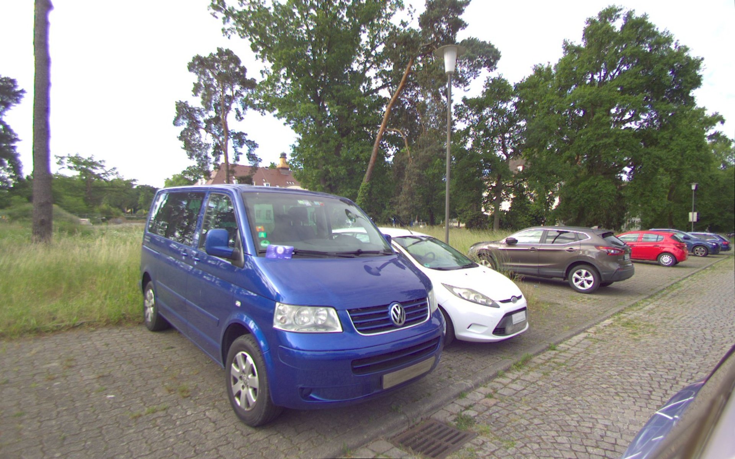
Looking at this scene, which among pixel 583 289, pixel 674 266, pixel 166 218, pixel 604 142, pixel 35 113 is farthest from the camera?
pixel 604 142

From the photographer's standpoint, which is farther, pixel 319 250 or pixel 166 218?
pixel 166 218

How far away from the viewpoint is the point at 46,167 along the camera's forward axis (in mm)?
11956

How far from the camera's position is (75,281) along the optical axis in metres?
6.69

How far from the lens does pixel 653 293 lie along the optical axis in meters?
9.25

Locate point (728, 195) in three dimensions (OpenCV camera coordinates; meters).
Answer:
(69.08, -5.40, 71.80)

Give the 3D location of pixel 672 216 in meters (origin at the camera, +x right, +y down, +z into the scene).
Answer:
(56.01, -1.47, 68.67)

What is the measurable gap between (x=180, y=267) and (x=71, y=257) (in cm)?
417

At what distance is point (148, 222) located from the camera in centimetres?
565

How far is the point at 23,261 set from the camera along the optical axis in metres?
6.33

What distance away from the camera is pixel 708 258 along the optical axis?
20.2m

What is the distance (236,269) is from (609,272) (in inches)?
355

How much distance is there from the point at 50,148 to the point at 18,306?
9.47 meters

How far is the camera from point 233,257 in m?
3.23

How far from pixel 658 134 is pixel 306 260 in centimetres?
5088

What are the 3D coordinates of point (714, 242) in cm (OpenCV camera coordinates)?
(2112, 102, 2280)

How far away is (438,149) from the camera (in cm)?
3223

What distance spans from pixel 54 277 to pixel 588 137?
4814cm

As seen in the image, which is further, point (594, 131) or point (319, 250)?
point (594, 131)

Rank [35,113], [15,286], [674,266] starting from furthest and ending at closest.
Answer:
[674,266]
[35,113]
[15,286]

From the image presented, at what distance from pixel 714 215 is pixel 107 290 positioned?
3908 inches

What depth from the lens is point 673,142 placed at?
1584 inches
